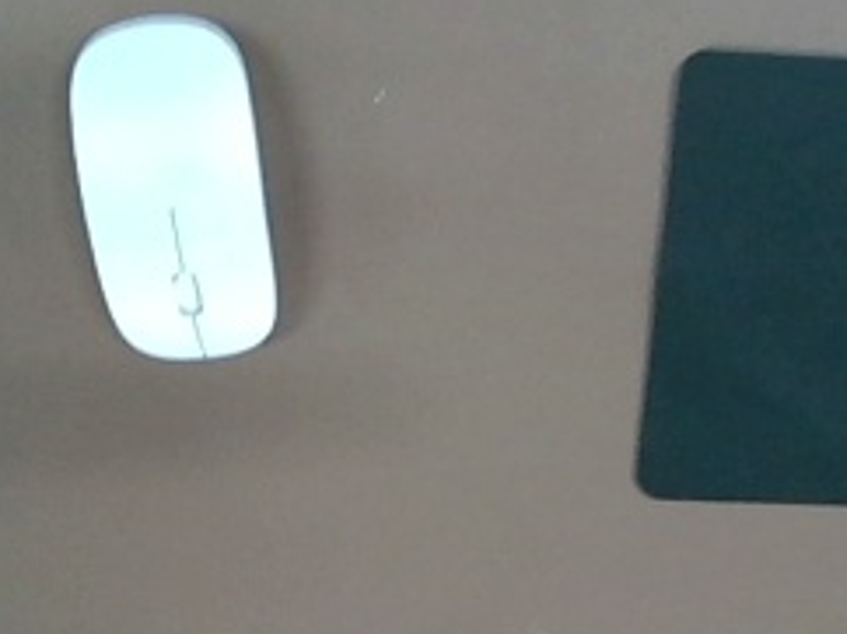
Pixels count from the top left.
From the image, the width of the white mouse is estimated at 6.0 cm.
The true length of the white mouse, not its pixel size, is 11.3 cm.
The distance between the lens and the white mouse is 43.1 cm.
